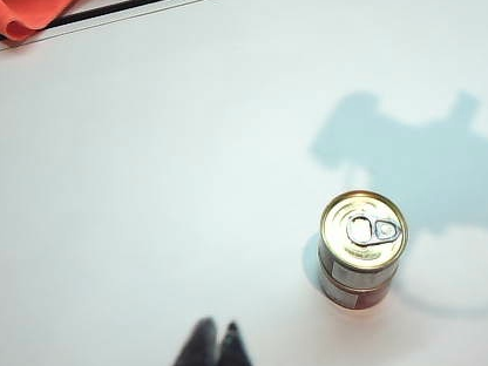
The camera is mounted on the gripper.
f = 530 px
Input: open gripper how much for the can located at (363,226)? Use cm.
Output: 4.9 centimetres, roughly.
